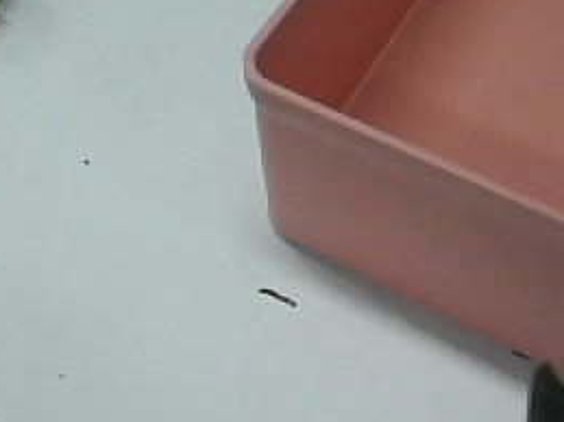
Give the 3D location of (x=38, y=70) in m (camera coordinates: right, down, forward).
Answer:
(-0.109, -0.063, 0.474)

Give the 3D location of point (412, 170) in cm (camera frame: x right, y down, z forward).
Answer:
(4.1, -1.3, 33.8)

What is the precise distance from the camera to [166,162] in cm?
45.0

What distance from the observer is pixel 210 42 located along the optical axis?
48.7 cm

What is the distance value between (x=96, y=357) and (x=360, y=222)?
0.363 feet

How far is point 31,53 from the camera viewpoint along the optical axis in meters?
0.479

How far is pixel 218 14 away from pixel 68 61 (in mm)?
73

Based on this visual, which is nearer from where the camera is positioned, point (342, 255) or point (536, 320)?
point (536, 320)

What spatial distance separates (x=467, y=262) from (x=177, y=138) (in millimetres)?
148

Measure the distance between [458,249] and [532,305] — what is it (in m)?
0.033

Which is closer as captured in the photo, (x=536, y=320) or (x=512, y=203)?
(x=512, y=203)

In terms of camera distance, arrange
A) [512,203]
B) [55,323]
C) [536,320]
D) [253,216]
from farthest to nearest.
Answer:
[253,216], [55,323], [536,320], [512,203]

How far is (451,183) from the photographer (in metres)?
0.332

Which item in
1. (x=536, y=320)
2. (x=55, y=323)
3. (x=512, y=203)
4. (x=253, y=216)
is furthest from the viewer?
(x=253, y=216)

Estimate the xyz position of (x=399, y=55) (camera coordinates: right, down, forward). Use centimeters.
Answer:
(5.3, -7.0, 48.0)

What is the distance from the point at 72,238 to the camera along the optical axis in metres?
0.427

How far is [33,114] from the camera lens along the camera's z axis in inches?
18.14

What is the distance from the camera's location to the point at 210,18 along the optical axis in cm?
49.6

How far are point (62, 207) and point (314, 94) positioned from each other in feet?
0.370

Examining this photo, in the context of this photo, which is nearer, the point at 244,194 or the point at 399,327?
the point at 399,327

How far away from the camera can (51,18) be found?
49.1 cm

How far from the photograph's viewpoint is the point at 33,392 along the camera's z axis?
0.391 metres

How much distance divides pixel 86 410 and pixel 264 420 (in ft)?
0.213
